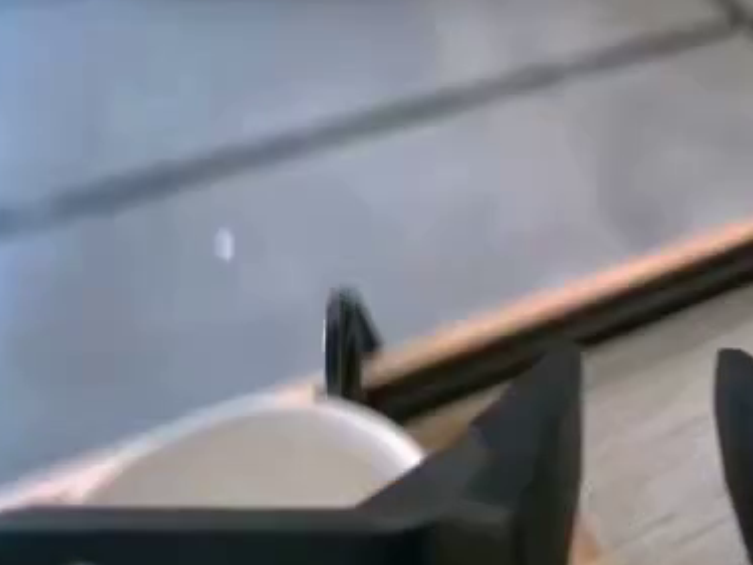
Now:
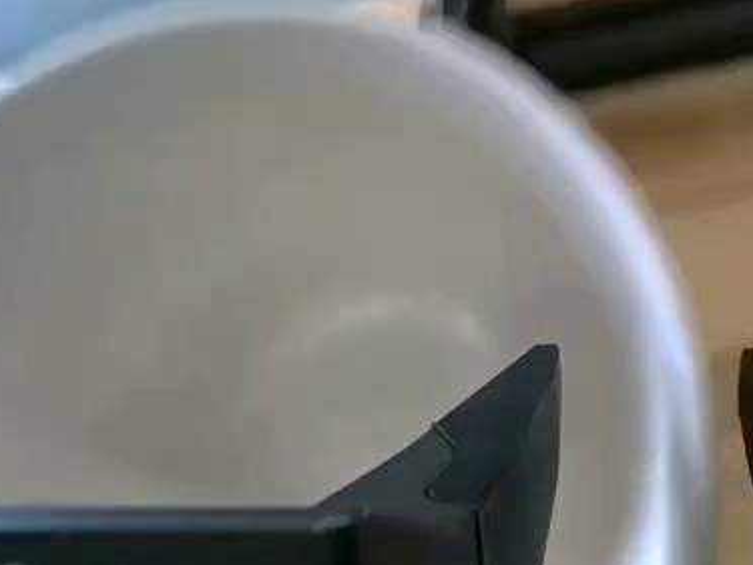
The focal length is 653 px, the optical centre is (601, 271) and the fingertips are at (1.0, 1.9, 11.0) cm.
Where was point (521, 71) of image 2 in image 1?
[373, 414]
